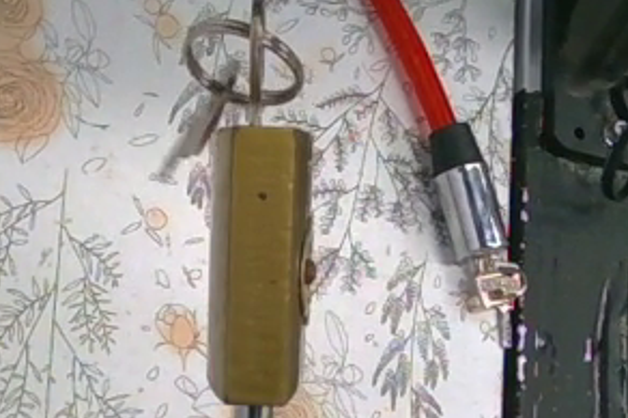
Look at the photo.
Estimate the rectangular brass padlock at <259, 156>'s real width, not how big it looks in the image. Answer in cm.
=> 1.1
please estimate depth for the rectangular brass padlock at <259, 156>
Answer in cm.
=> 10.4
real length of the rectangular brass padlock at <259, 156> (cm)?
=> 3.1
